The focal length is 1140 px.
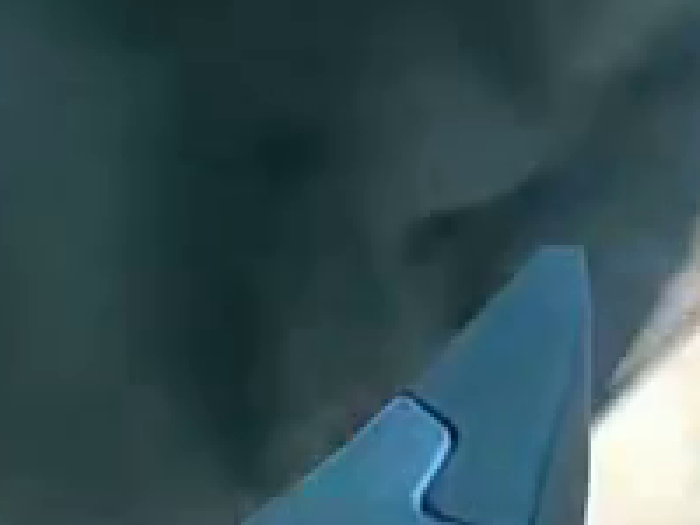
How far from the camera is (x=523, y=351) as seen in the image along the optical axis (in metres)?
0.080

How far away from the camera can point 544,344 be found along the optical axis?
8.2 cm

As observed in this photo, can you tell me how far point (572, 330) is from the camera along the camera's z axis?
0.084 meters

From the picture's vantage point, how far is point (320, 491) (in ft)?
0.214

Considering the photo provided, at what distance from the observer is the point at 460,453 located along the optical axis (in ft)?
0.221

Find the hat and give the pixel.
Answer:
[148,85]

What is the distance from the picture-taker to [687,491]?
10.71 inches

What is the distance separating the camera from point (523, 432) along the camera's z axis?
6.9cm

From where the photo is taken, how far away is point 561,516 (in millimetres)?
73
